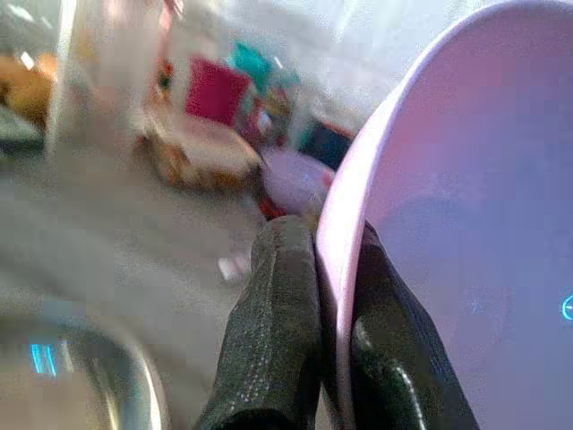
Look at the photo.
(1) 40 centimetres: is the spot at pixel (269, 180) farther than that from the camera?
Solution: yes
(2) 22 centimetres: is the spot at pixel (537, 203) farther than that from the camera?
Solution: no
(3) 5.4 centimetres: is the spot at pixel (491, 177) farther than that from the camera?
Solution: yes
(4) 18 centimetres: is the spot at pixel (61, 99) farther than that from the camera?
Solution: yes
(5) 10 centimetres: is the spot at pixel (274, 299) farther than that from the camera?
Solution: no
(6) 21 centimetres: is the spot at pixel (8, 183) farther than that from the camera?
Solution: yes
